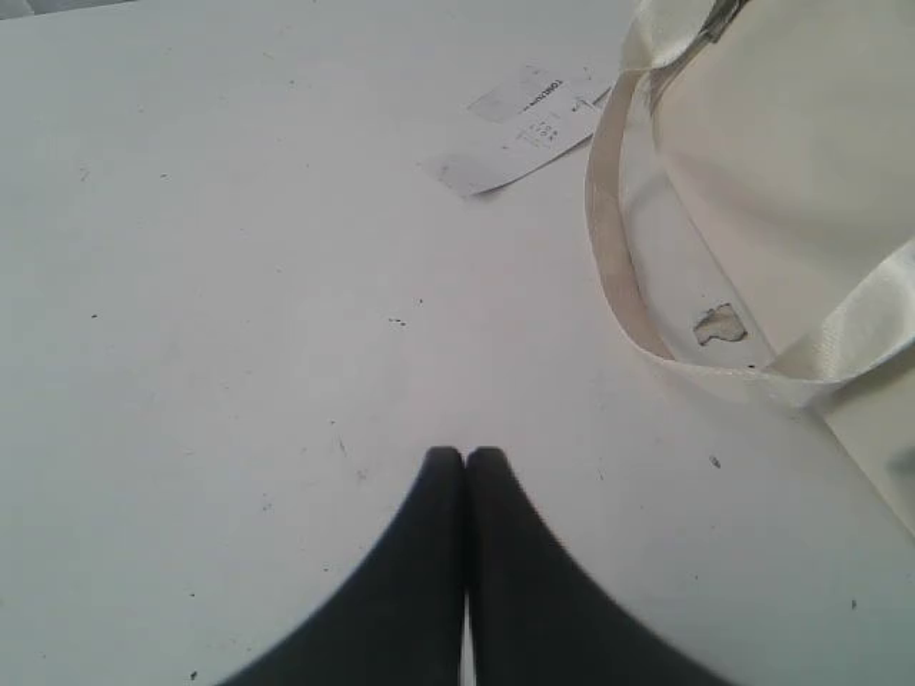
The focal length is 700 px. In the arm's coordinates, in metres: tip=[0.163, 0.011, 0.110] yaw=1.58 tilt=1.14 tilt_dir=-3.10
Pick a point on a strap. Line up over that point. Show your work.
Strap: at (614, 243)
Going straight down, the gripper lands: below the picture
Error right in the picture ≈ 0.068 m
Error up in the picture ≈ 0.206 m
Picture right, in the arm's axes = (cos(yaw), sin(yaw)) = (cos(1.58), sin(1.58)) = (-0.009, 1.000)
Picture up, in the arm's axes = (-sin(yaw), cos(yaw)) = (-1.000, -0.009)
Move = error right · picture right + error up · picture up = 0.068 · (-0.009, 1.000) + 0.206 · (-1.000, -0.009) = (-0.207, 0.066) m
Target = tip + move = (0.163, 0.011) + (-0.207, 0.066) = (-0.044, 0.077) m
Distance to move = √((-0.207)² + 0.066²) = 0.217 m
Already lined up (within 0.02 m)? 0.217 ≥ 0.02, so no
